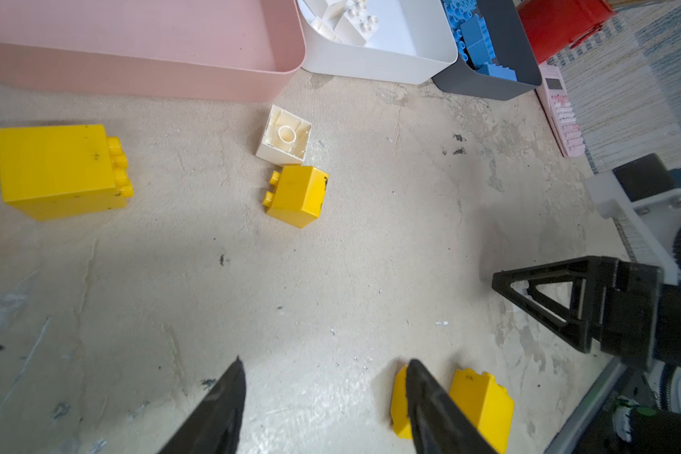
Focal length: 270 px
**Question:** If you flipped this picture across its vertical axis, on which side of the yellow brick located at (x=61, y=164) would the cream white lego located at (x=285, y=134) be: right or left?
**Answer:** left

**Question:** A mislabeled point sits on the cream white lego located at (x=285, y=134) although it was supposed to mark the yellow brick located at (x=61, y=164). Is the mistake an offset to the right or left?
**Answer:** right

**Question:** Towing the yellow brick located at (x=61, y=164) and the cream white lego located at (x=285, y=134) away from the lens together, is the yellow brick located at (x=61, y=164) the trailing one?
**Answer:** yes

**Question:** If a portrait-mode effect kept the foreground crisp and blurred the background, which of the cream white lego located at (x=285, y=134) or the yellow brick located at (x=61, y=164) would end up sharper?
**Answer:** the yellow brick

